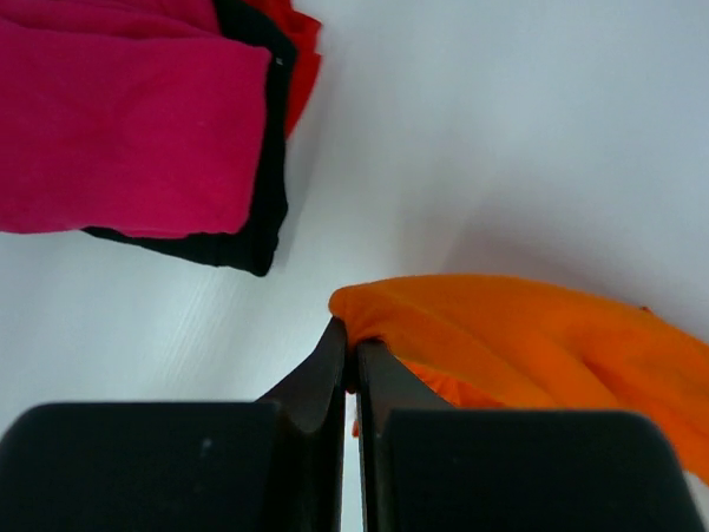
Give me the range from the camera to the spot at (x=642, y=135).
411 millimeters
Can you measure the spot at (x=197, y=195) to the spot at (x=702, y=122)?
438 millimeters
How far apart are the spot at (x=371, y=94) and the spot at (x=464, y=192) in real space, point to point?
121 millimeters
What distance is the spot at (x=371, y=94) from the camera at?
416 millimeters
What distance is there between the spot at (x=642, y=135) and the spot at (x=448, y=194)?
181 millimeters
Tell me the distance between the camera and the spot at (x=197, y=195).
332 millimeters
How much farther off is the spot at (x=448, y=194) than the spot at (x=223, y=8)?
84 millimeters
Depth to the spot at (x=702, y=122), please.
409 millimeters
